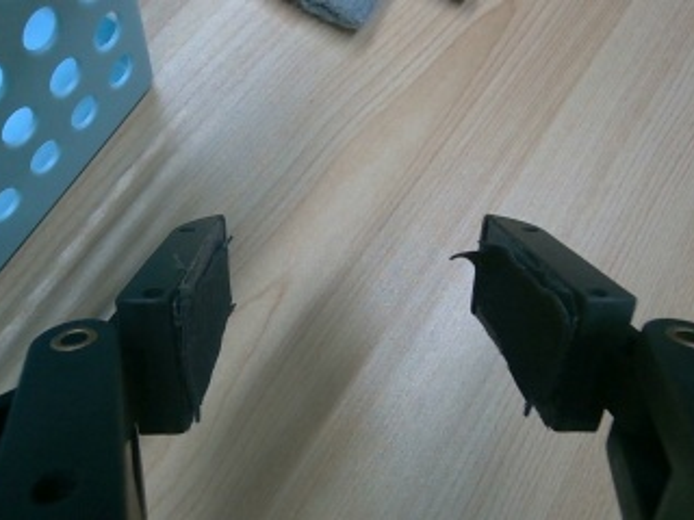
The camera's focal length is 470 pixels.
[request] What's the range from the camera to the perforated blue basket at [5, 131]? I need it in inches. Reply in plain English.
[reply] The perforated blue basket at [5, 131] has a depth from the camera of 3.7 inches.
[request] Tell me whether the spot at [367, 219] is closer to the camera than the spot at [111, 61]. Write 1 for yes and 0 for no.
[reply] 0
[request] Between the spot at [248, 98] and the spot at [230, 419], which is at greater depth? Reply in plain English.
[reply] Measured from the camera, the farther of the spot at [248, 98] and the spot at [230, 419] is the spot at [248, 98].
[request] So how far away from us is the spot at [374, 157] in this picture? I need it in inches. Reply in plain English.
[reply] In this image, the depth of the spot at [374, 157] is roughly 6.2 inches.
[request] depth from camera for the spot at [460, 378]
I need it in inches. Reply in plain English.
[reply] Along the camera's viewing axis, the spot at [460, 378] is 5.8 inches out.
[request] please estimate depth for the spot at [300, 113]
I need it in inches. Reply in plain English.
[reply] The image puts the spot at [300, 113] at a depth of 6.1 inches.
